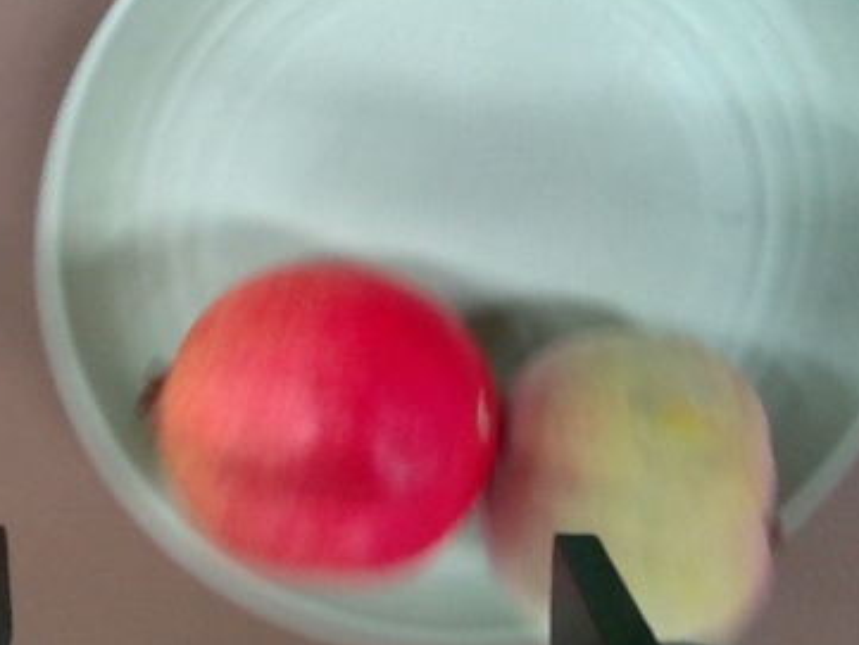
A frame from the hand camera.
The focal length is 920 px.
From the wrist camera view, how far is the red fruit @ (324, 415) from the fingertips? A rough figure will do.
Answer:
4 cm
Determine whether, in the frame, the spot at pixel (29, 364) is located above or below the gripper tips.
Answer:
above
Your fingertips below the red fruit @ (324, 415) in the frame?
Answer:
yes
